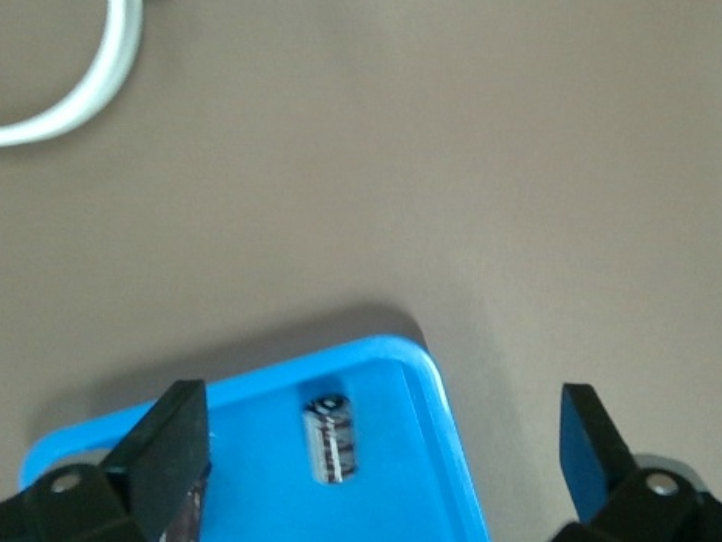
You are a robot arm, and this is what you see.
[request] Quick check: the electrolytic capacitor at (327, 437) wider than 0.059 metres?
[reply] no
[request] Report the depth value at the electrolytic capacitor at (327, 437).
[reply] 37.1 centimetres
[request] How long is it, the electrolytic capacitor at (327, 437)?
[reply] 5.4 centimetres
